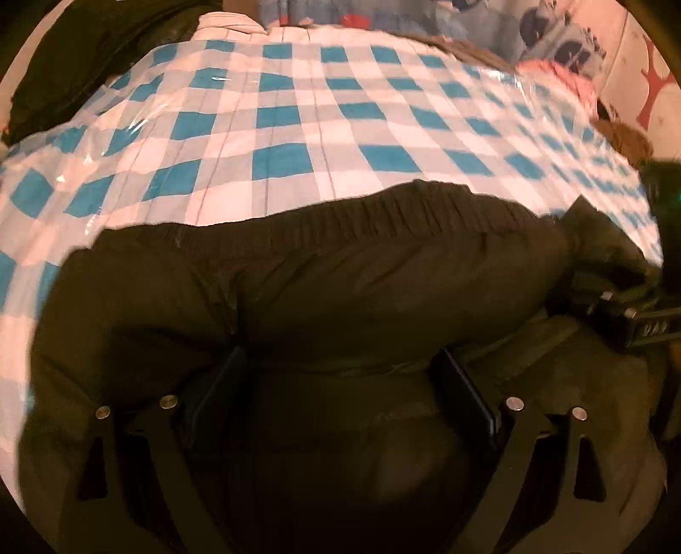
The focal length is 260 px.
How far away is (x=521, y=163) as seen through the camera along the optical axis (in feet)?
1.061

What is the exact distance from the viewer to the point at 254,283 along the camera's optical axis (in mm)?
116

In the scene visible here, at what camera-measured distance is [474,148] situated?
331 mm

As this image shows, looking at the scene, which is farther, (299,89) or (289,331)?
(299,89)

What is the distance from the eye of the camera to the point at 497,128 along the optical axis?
1.207ft

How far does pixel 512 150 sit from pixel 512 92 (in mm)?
316

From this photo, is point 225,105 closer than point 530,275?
No

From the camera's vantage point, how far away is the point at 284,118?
0.994 feet

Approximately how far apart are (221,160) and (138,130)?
0.639 ft

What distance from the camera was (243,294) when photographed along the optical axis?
0.379ft

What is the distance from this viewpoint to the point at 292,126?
29.1 centimetres

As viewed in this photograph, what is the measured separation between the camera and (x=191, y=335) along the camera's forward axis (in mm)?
106

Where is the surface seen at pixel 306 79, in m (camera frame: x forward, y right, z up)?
(0.380, -0.059, 0.365)

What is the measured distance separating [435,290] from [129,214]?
0.298 metres

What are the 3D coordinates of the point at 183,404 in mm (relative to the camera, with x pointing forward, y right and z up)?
(74, -55, -46)

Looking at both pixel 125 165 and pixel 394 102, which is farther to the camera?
pixel 394 102

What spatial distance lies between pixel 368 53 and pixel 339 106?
0.251m

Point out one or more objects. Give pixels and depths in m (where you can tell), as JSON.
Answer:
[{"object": "blue-and-white checked cloth", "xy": [297, 119], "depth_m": 0.303}, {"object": "dark olive garment", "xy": [362, 290], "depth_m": 0.114}, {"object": "clear glossy plastic sheet", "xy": [127, 127]}]
